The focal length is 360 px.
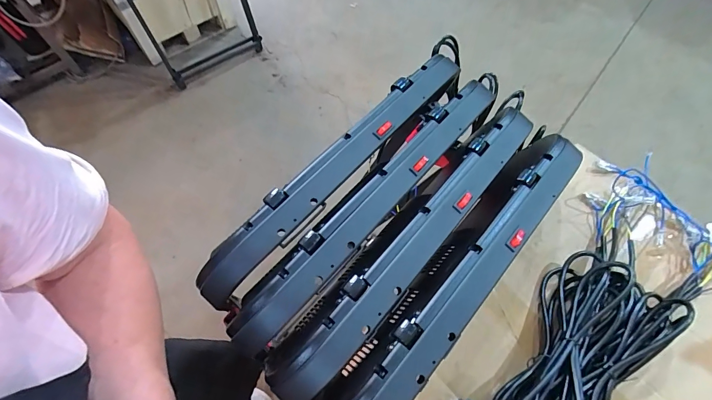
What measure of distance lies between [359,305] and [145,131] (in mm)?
1822

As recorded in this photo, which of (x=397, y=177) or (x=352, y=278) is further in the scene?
(x=397, y=177)

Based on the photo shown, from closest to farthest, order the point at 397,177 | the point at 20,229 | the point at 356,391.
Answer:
the point at 20,229 → the point at 356,391 → the point at 397,177

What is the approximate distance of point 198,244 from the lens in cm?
162.1

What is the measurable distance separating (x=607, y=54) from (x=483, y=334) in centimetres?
201.3

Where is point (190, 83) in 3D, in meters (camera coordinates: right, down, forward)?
(-0.876, -0.621, 1.909)

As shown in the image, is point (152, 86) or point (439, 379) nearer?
point (439, 379)

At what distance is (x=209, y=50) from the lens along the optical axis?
206.1 centimetres

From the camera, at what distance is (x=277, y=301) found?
0.371 metres

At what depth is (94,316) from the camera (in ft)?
1.102

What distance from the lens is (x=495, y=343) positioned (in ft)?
1.491

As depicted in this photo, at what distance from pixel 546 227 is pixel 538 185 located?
0.400 ft

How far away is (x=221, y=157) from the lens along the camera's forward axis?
170.6 centimetres

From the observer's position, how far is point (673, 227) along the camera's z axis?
1.715 feet

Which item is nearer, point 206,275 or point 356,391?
point 356,391

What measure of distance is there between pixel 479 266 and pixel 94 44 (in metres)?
2.222

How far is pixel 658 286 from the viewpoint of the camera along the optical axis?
0.488m

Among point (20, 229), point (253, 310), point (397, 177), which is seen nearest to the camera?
point (20, 229)

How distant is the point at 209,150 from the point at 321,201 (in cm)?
147.7

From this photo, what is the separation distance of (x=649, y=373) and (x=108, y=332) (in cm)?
60.2

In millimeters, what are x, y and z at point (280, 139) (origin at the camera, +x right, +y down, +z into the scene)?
(-373, -299, 1776)

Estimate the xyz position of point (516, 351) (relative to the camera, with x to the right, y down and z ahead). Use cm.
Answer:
(20.2, 19.0, 45.3)

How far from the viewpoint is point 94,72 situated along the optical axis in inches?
72.90
